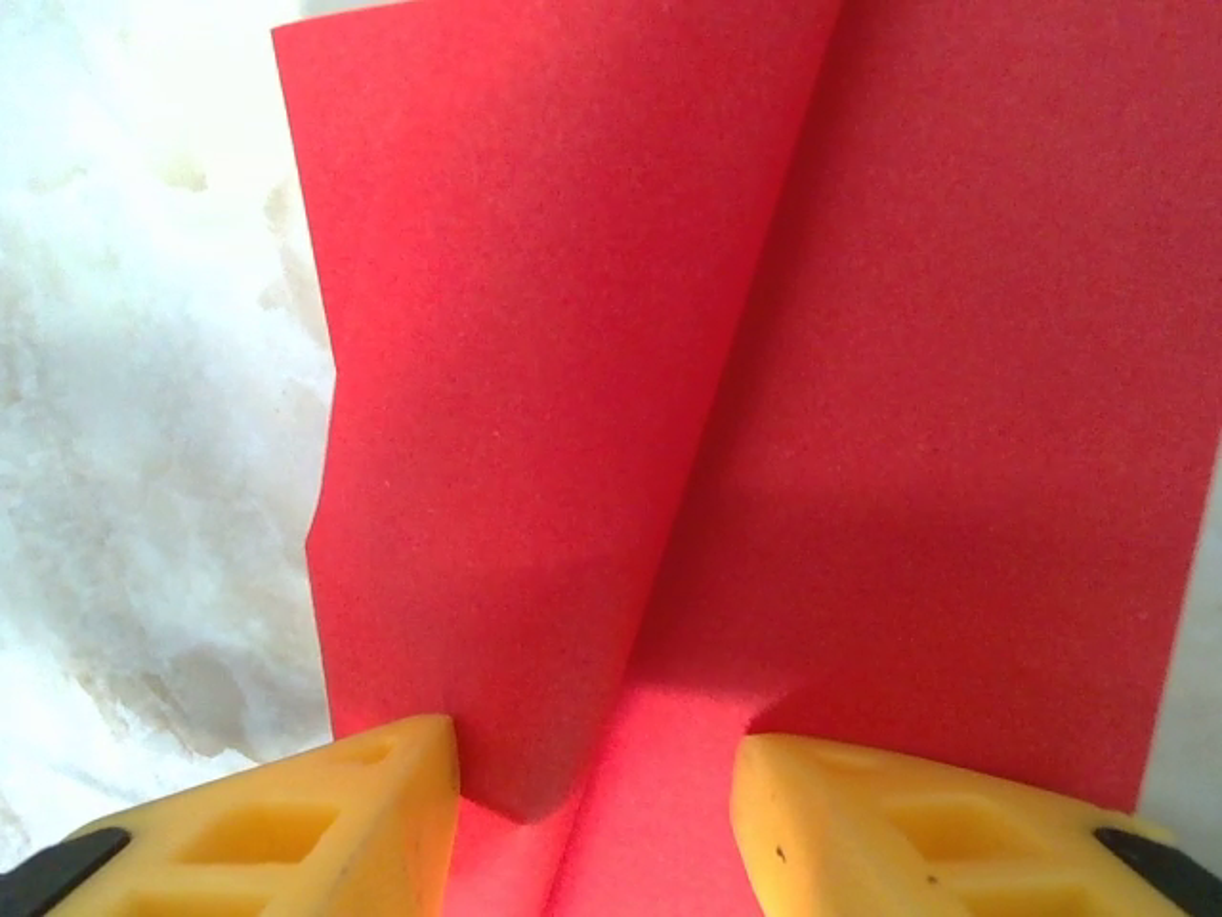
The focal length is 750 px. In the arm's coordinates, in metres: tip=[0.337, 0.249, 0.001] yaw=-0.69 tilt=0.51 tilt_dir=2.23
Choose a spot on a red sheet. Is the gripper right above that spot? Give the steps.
Red sheet: pixel (927, 549)
Where the gripper would land: (616, 750)
Offset right in the picture ≈ 0.032 m
Offset up in the picture ≈ 0.037 m
Picture right, in the arm's axes = (cos(yaw), sin(yaw)) = (cos(-0.69), sin(-0.69)) = (0.771, -0.637)
Picture up, in the arm's axes = (-sin(yaw), cos(yaw)) = (0.637, 0.771)
Move = offset right · picture right + offset up · picture up = 0.032 · (0.771, -0.637) + 0.037 · (0.637, 0.771) = (0.048, 0.008) m
Target = tip + move = (0.337, 0.249) + (0.048, 0.008) = (0.385, 0.257) m
Distance to move = √(0.048² + 0.008²) = 0.049 m
Lined up (within 0.02 m)? 0.049 ≥ 0.02, so no
